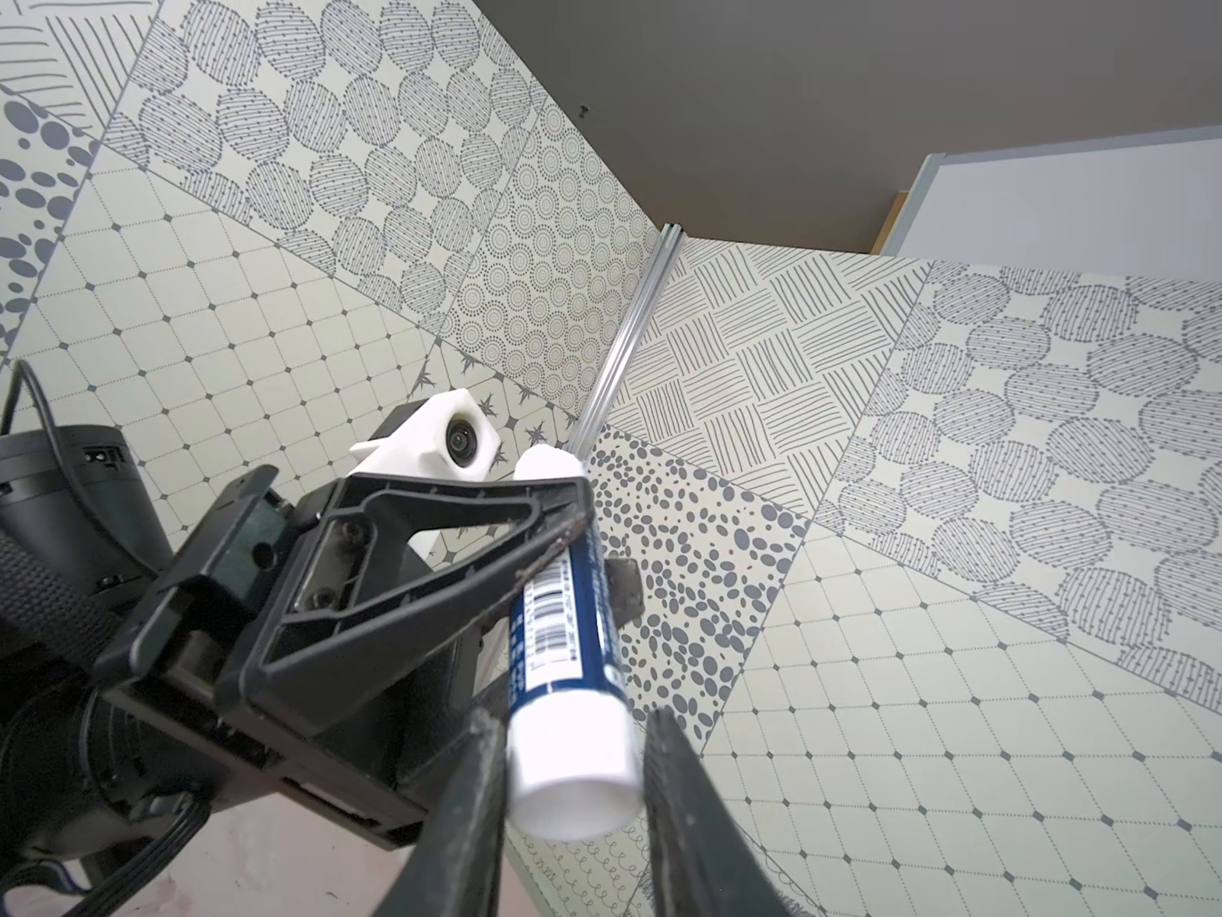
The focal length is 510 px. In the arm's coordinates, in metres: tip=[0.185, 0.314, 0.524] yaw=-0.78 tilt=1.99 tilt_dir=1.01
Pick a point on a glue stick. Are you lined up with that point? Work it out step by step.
Glue stick: at (573, 740)
Where the gripper would land if it went straight down: (572, 741)
Offset right in the image ≈ -0.001 m
Offset up in the image ≈ -0.006 m
Image right, in the arm's axes = (cos(yaw), sin(yaw)) = (cos(-0.78), sin(-0.78)) = (0.711, -0.703)
Image up, in the arm's axes = (-sin(yaw), cos(yaw)) = (0.703, 0.711)
Move = offset right × image right + offset up × image up = -0.001 × (0.711, -0.703) + (-0.006) × (0.703, 0.711) = (-0.005, -0.004) m
Target = tip + move = (0.185, 0.314) + (-0.005, -0.004) = (0.180, 0.310) m
Distance to move = √((-0.005)² + (-0.004)²) = 0.006 m
Lined up (within 0.02 m)? 0.006 < 0.02, so yes
